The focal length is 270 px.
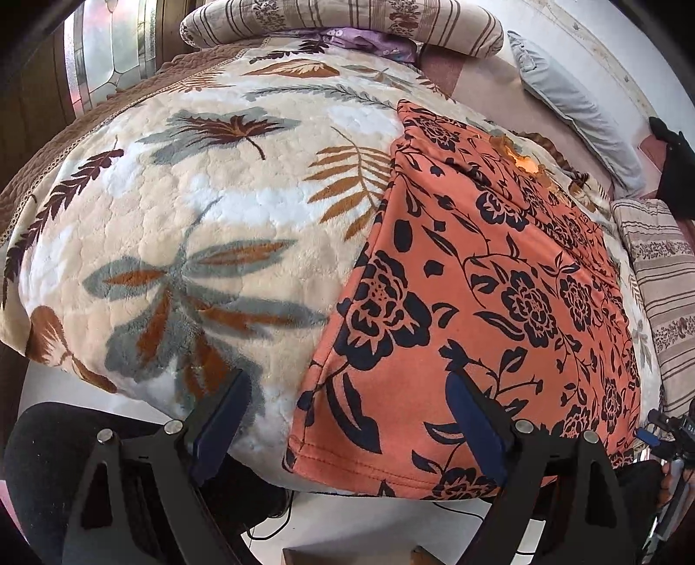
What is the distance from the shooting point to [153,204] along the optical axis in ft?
0.488

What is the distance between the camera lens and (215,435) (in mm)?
72

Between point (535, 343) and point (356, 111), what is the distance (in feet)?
1.112

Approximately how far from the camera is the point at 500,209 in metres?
0.223

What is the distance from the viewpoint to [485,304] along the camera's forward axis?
0.576ft

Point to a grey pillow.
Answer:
(573, 100)

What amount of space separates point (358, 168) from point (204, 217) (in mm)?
135

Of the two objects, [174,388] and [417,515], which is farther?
[417,515]

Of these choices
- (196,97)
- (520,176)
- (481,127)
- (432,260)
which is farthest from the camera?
(481,127)

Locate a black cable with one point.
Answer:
[289,509]

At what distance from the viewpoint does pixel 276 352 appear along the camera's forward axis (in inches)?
5.28

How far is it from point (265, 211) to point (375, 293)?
0.298 ft

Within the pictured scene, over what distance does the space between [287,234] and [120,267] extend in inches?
4.60

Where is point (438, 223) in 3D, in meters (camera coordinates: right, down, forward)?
(0.076, -0.063, 0.206)

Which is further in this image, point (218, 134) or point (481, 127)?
point (481, 127)

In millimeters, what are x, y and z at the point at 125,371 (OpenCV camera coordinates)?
(-135, 44, 116)

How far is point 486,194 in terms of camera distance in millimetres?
221

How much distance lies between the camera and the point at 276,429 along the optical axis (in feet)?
0.414

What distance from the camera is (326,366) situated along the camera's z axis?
134mm
